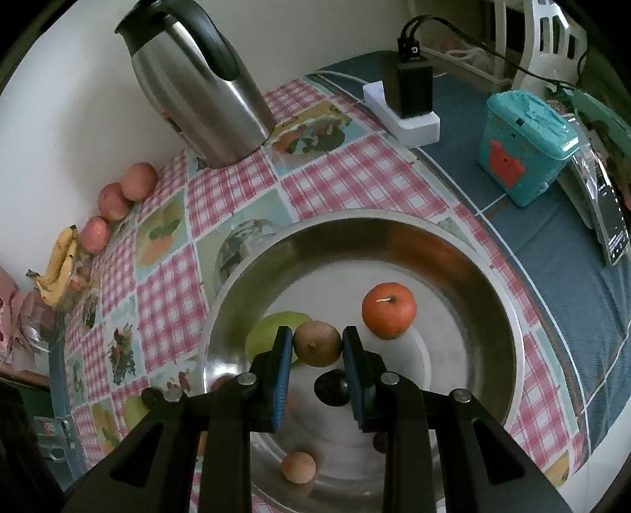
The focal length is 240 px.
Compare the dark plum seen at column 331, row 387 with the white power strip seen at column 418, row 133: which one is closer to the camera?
the dark plum
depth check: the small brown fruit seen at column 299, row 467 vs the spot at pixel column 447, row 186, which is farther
the spot at pixel column 447, row 186
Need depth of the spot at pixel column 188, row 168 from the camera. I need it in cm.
roughly 33.7 cm
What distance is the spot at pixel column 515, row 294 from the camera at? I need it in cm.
roughly 14.4 cm
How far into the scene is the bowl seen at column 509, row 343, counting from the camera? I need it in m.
roughly 0.112 m
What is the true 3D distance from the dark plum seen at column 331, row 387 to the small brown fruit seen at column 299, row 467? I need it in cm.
roughly 6.9 cm
